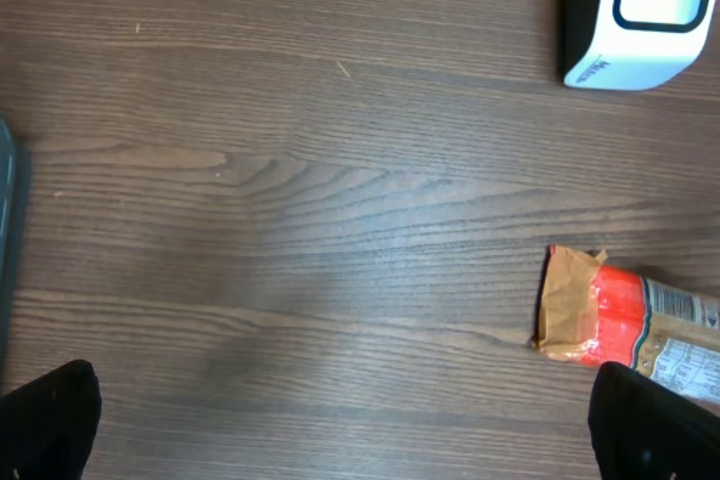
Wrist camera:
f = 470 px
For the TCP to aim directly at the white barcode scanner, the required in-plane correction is 22.4 cm right and 6.7 cm up.
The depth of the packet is 37.0 cm.
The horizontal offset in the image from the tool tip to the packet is 22.1 cm right.
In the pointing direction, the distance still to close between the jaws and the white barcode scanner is 31.2 cm.
